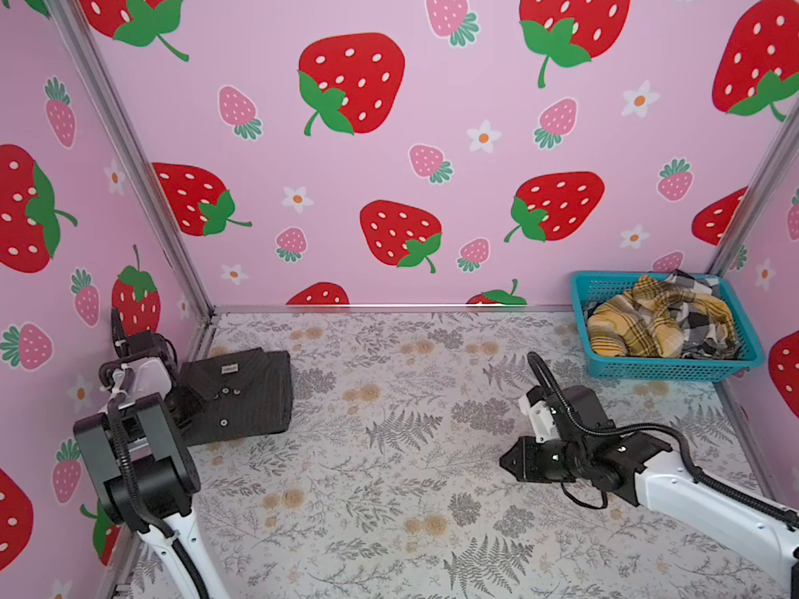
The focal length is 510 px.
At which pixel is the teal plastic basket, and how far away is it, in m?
(606, 368), 1.055 m
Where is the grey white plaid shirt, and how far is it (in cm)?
(702, 337), 101.5 cm
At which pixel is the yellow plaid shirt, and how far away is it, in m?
(637, 323), 1.056 m
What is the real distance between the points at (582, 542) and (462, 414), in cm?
32.7
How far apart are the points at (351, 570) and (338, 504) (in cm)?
11.8
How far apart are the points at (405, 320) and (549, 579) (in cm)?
63.4
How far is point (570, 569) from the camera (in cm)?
85.7
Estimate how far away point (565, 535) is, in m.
0.890
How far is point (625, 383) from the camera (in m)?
1.097
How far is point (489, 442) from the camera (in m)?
1.011
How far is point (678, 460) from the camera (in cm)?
58.9
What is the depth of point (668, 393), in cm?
108.4
